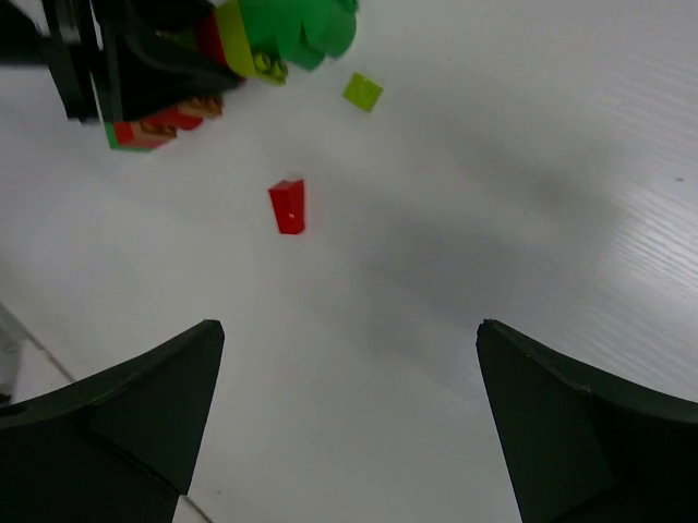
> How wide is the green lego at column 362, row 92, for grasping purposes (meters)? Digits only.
0.019
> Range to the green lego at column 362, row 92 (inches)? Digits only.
9.8
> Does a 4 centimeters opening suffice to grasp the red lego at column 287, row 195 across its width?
Yes
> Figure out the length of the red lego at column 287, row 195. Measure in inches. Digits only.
1.3
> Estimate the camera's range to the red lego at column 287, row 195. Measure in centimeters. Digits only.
27.0
